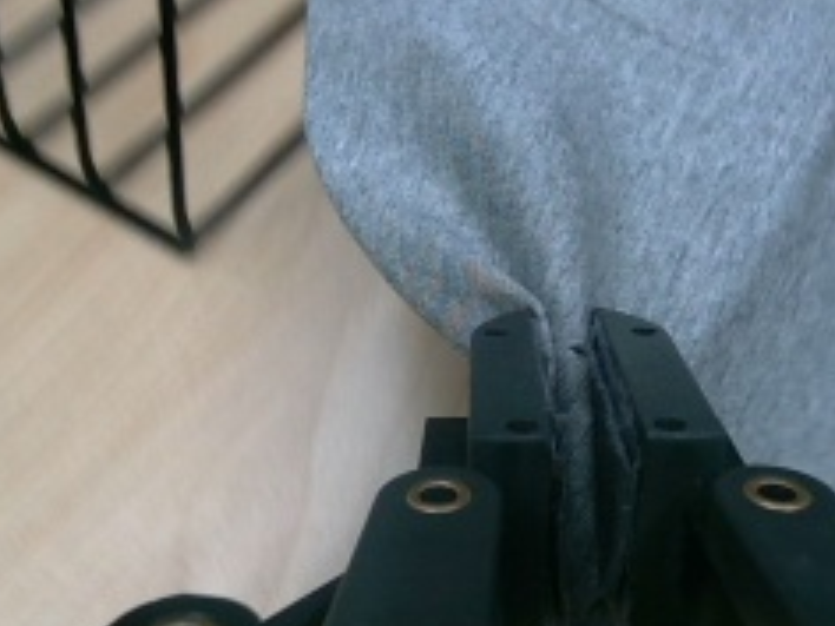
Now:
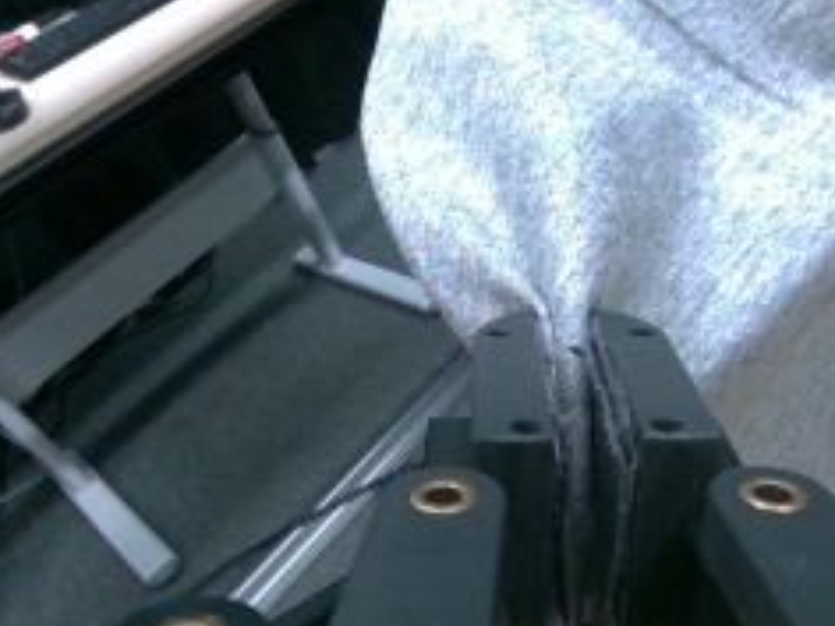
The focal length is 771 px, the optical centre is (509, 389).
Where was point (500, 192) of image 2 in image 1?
moved
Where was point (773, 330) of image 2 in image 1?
moved
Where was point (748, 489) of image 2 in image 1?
on the gripper
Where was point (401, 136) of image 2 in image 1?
moved
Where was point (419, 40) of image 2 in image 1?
moved
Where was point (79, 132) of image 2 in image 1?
out of view
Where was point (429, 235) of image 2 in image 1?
moved
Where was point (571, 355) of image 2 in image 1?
moved
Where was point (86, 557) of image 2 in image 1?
out of view
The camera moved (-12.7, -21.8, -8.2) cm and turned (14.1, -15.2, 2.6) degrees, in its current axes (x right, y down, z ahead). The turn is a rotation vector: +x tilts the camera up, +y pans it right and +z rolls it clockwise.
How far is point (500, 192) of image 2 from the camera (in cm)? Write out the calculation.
Match in image 1: it moved, so can't triangulate
Depth ≈ 13.3 cm
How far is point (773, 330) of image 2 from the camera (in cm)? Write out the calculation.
Match in image 1: it moved, so can't triangulate
Depth ≈ 13.4 cm
